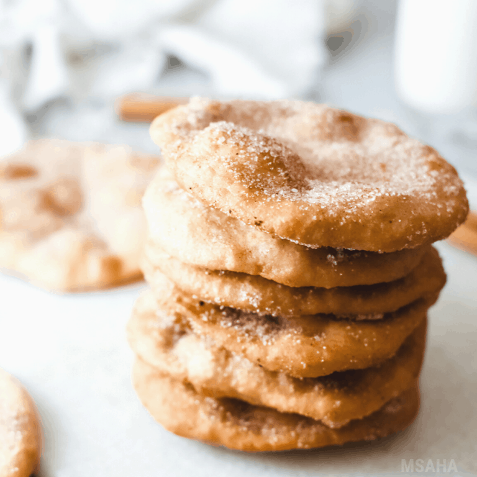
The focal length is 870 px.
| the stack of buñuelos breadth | 9.6 centimeters |
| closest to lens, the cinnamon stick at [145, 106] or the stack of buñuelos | The stack of buñuelos |
